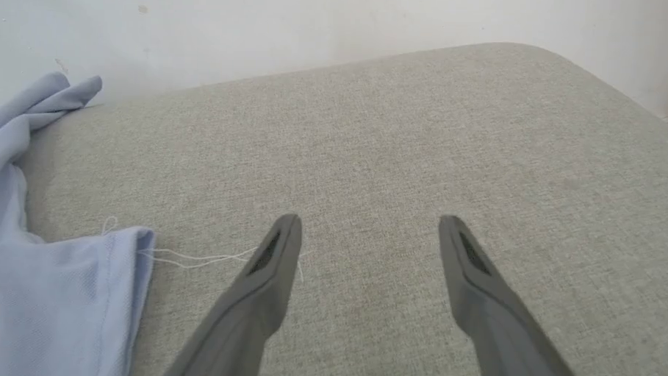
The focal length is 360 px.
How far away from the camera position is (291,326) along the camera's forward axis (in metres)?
0.152

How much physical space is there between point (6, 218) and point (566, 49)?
0.674m

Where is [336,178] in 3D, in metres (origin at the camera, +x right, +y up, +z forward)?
(0.001, 0.005, 0.215)

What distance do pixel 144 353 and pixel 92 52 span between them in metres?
0.446

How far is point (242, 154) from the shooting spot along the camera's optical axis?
24.4 centimetres

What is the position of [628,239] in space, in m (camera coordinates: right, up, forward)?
(0.146, -0.026, 0.165)

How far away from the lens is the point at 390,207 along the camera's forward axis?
7.60 inches

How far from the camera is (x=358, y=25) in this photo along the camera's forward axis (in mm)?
474

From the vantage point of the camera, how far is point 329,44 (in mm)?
488

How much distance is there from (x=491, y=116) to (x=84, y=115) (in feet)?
1.142

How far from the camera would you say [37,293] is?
17.3cm

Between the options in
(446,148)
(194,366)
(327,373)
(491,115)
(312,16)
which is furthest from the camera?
(312,16)

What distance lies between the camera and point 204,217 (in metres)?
0.203

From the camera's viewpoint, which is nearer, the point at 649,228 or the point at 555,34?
the point at 649,228

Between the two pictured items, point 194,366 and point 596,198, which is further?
point 596,198

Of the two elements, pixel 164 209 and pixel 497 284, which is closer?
pixel 497 284

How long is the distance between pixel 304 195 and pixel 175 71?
377mm

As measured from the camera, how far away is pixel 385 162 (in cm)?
22.2

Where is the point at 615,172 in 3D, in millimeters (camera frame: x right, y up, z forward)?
(169, 9, 200)

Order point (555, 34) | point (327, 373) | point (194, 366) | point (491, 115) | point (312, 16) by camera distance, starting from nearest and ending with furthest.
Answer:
point (194, 366) < point (327, 373) < point (491, 115) < point (312, 16) < point (555, 34)

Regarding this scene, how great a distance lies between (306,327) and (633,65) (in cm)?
72.1

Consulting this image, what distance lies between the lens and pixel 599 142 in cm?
22.3

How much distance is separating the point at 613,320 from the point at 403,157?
0.135m
